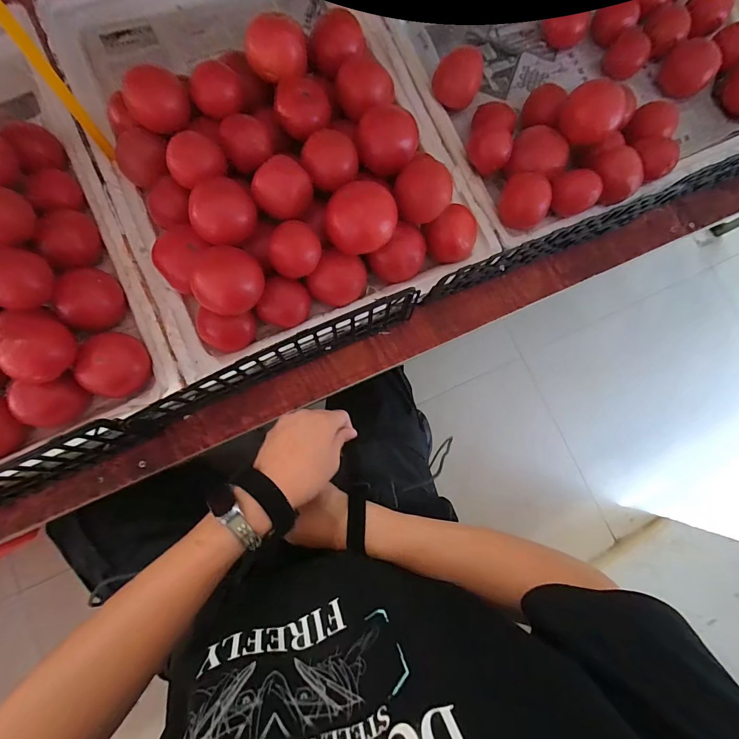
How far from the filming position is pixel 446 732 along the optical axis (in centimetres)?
20.1

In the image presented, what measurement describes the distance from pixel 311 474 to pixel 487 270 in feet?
1.14

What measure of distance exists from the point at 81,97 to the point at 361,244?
16.69 inches

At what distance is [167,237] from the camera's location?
45.1cm

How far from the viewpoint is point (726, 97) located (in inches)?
22.00

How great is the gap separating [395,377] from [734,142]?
1.997 feet

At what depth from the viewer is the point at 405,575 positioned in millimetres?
355

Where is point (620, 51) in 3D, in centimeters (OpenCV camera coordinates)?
(37.0, -46.9, 53.3)

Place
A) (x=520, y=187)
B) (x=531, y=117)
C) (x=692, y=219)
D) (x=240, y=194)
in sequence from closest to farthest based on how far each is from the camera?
(x=240, y=194), (x=520, y=187), (x=531, y=117), (x=692, y=219)

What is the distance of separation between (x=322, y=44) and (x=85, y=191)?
35.1cm

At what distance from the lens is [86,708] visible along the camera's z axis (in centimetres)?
24.4

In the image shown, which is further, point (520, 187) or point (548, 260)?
point (548, 260)

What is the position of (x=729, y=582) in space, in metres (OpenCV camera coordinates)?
(0.883, 0.522, 0.888)

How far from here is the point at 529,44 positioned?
0.56 meters

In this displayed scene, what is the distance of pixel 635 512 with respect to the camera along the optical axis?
1.28 meters

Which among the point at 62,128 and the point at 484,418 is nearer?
the point at 62,128

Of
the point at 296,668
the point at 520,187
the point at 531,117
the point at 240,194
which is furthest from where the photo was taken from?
the point at 531,117

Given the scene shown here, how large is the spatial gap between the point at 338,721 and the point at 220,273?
399mm

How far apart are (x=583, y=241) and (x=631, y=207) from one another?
0.265 feet

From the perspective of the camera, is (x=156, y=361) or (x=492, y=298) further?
(x=492, y=298)

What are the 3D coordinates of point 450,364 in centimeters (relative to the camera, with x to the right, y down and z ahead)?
(27.5, -1.7, 123.5)

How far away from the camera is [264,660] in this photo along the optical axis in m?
0.27

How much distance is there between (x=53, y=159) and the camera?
0.49m
